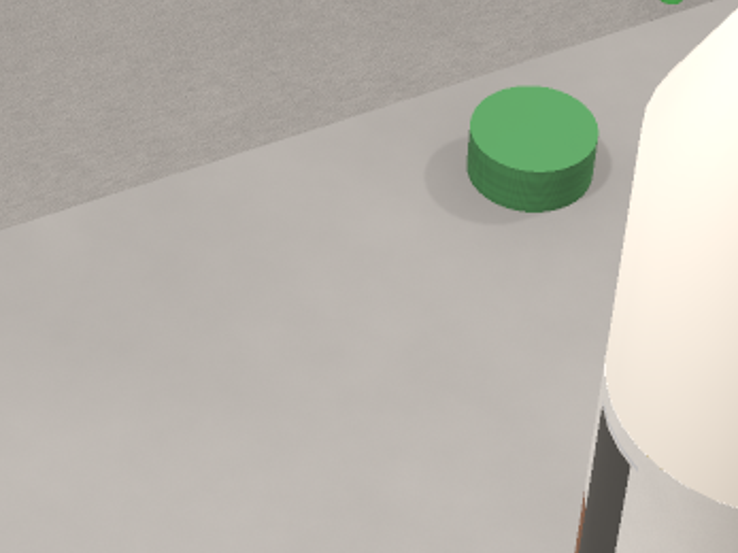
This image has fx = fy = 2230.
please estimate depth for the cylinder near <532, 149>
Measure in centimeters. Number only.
81.5

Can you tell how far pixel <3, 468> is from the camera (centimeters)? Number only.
73.0

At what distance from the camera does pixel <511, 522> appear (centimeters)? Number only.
72.1

